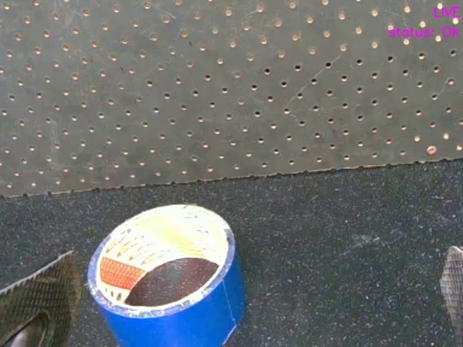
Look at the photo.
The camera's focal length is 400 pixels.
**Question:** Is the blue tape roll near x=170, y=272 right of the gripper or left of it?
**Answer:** left

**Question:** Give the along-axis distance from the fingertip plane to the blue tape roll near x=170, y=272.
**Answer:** 13.3 cm

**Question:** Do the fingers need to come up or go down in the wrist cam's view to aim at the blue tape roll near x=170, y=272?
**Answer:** down

